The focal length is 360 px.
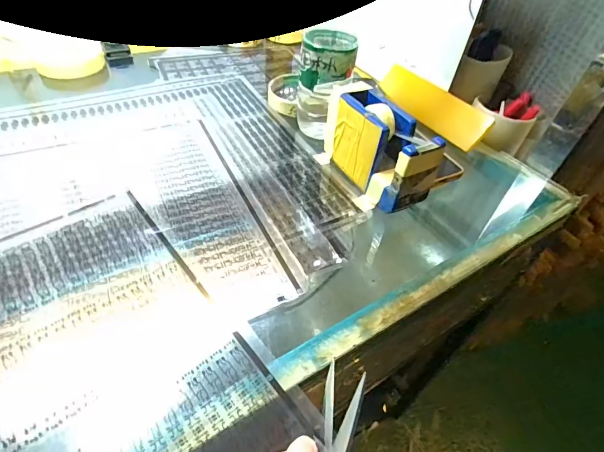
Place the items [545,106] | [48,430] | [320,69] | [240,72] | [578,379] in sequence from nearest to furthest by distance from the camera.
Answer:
[48,430] → [320,69] → [545,106] → [240,72] → [578,379]

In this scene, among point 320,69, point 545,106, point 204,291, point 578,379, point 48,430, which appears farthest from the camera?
point 578,379

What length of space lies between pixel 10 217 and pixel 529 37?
0.669m

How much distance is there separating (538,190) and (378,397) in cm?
73.6

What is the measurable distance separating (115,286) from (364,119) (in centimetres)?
27.0

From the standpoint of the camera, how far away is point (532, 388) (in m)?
1.008

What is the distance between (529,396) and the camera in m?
0.981

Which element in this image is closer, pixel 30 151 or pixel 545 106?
pixel 30 151

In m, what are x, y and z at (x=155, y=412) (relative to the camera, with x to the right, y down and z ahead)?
(-0.091, 0.116, 0.224)

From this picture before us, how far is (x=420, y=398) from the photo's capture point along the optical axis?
0.994m

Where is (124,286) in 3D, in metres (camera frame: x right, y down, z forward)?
(-0.142, 0.048, 0.288)

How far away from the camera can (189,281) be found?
293 millimetres

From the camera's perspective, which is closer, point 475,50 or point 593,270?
point 475,50

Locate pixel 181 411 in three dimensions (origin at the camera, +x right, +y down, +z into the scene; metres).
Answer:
(-0.075, 0.116, 0.225)

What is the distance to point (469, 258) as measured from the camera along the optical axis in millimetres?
346

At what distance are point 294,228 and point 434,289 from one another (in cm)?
13.8

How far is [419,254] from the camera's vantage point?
56.3 centimetres

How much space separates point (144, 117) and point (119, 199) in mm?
160

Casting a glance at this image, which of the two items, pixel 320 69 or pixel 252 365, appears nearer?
pixel 252 365

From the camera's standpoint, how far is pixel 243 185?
1.267ft

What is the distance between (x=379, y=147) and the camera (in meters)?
0.352

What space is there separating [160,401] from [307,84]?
0.348m

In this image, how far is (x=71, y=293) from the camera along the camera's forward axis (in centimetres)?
27.9
